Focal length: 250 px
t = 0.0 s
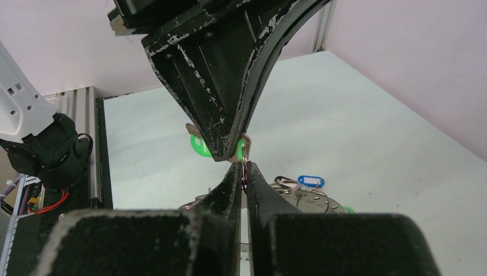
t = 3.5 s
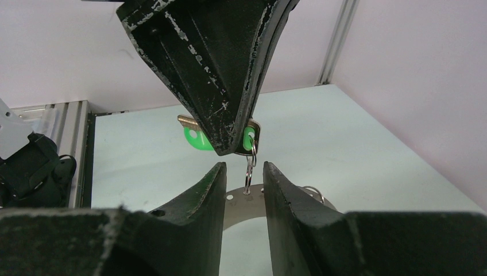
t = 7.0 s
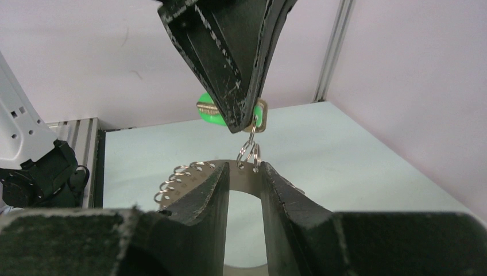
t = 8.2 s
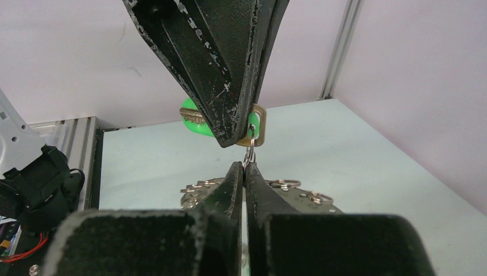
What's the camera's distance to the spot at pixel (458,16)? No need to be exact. 19 inches
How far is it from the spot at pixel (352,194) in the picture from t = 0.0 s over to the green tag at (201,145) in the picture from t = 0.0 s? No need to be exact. 15 inches
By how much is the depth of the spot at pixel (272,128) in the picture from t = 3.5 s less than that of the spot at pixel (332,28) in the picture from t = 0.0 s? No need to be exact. 7 inches
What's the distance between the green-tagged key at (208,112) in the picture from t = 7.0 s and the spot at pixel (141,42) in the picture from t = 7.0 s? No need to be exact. 21 inches
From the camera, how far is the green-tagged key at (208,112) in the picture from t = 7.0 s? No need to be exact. 7 inches
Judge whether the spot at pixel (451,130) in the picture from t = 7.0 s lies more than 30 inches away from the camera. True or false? false
